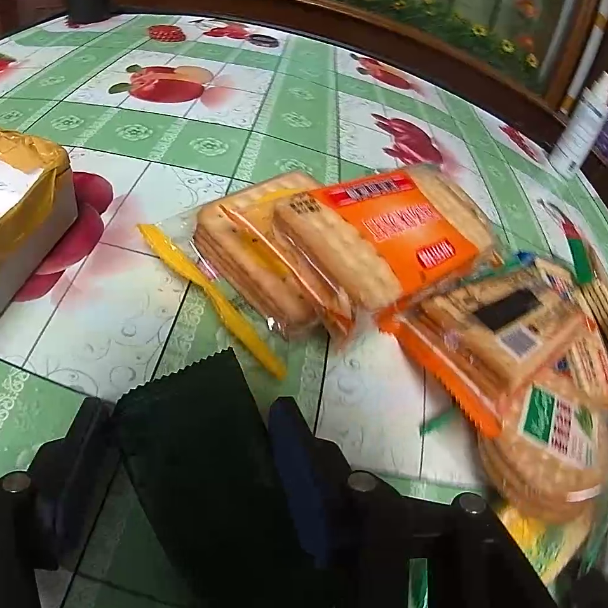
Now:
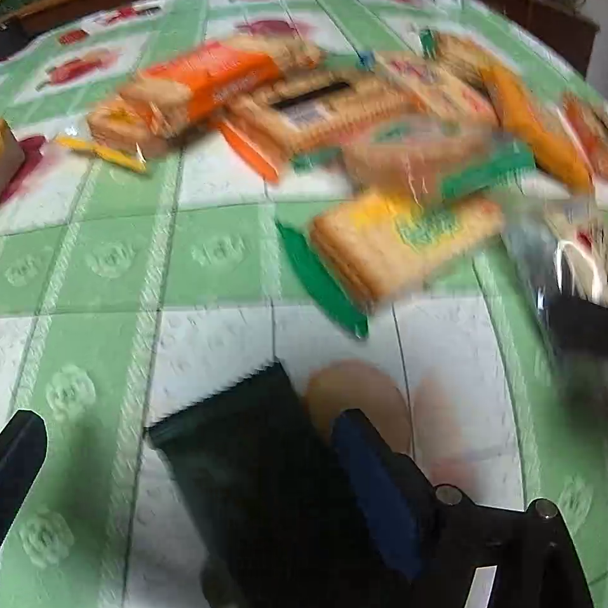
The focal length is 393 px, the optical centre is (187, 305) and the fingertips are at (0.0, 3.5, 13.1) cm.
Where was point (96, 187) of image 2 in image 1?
[190, 355]
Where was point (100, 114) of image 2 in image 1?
[224, 221]
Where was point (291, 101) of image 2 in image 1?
[490, 310]
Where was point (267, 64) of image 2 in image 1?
[473, 257]
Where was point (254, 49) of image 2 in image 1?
[460, 225]
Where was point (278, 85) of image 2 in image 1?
[466, 280]
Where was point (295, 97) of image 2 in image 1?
[490, 304]
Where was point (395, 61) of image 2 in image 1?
[551, 274]
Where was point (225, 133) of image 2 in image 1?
[404, 340]
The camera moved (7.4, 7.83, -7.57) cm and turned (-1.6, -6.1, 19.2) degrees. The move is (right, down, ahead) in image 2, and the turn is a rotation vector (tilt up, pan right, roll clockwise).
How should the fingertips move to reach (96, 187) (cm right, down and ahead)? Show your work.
Match in image 1: (190, 355)
Lens distortion: small
Without the rotation = (190, 355) rotated by (1.6, 6.1, -19.2) degrees = (246, 334)
Shift in x = 246 - 96 = 150 px
Pixels from centre = 246 - 187 = 59 px
Depth = (focal length * move right - pixels from centre * move ahead) / shift = (393 * 7.4 - 59 * (-7.57)) / 150 = (2908.2 - (-446.63)) / 150 = 3354.83 / 150 = 22.4 cm
Right of the camera ≈ -5.5 cm
Down from the camera ≈ -7.1 cm
From the fingertips = (right, down, depth) - fingertips = (-5.5, -7.1, 22.4) - (0.0, 3.5, 13.1) = (-5.5, -10.6, 9.3) cm
If I closed now, would that point be between the fingertips? no
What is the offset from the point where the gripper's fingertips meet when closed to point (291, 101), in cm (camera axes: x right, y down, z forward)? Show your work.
Match in image 1: (490, 310)
Lens distortion: too large to triangulate
Depth by eye ≈ 19.2 cm
Right of the camera ≈ 5.8 cm
Down from the camera ≈ -11.4 cm
From the fingertips = (right, down, depth) - fingertips = (5.8, -11.4, 19.2) - (0.0, 3.5, 13.1) = (5.8, -14.9, 6.1) cm
If I closed now, would that point be between the fingertips? no
